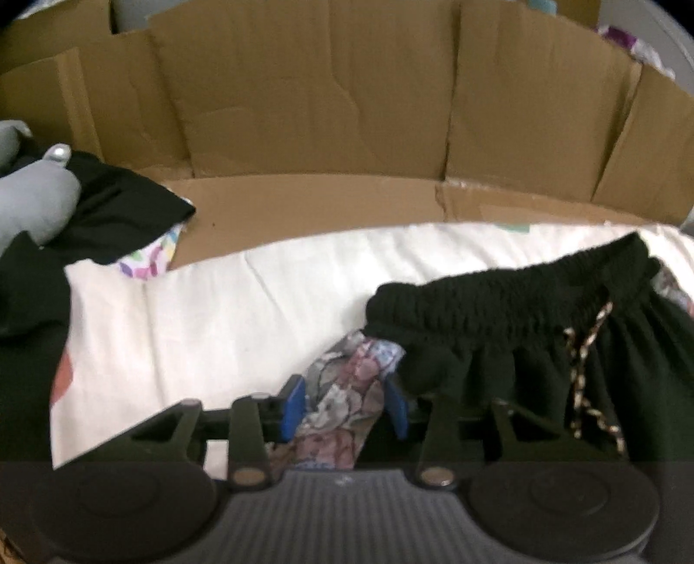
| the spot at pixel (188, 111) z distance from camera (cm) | 28.3 |
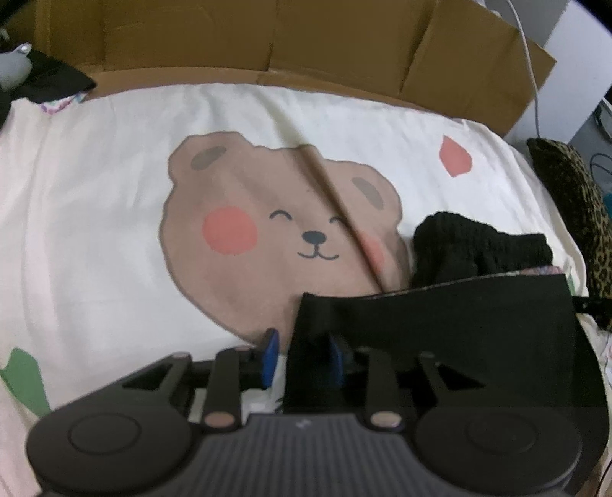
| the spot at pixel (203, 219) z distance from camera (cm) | 18.9 |
